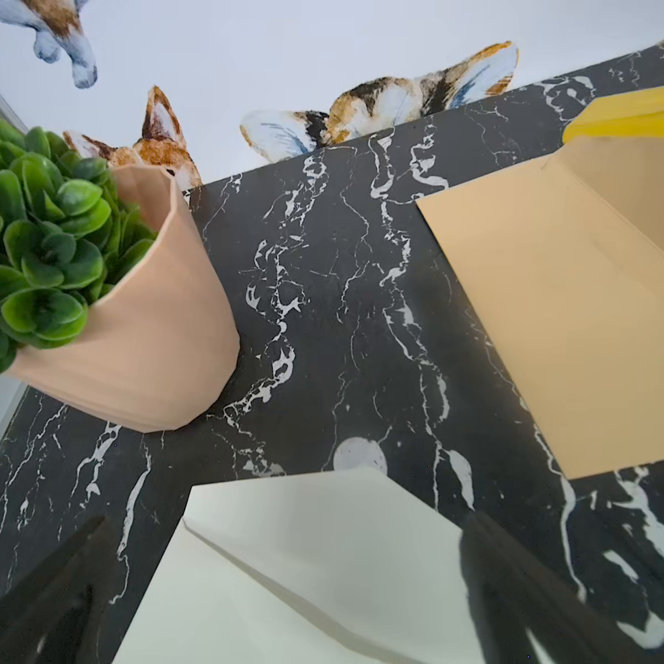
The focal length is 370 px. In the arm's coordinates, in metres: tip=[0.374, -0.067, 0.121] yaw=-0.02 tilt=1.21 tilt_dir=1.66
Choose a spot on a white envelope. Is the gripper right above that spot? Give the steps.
White envelope: at (315, 581)
Going straight down, the gripper lands at: (353, 593)
Gap right in the picture: about -0.018 m
Gap up in the picture: about 0.005 m
Picture right, in the arm's axes = (cos(yaw), sin(yaw)) = (cos(-0.02), sin(-0.02)) = (1.000, -0.020)
Picture up, in the arm's axes = (-sin(yaw), cos(yaw)) = (0.020, 1.000)
Move = gap right * picture right + gap up * picture up = -0.018 * (1.000, -0.020) + 0.005 * (0.020, 1.000) = (-0.018, 0.005) m
Goal = tip + move = (0.374, -0.067) + (-0.018, 0.005) = (0.356, -0.062) m
Length of the move = sqrt((-0.018)^2 + 0.005^2) = 0.019 m
Lined up (within 0.02 m)? 0.019 < 0.02, so yes
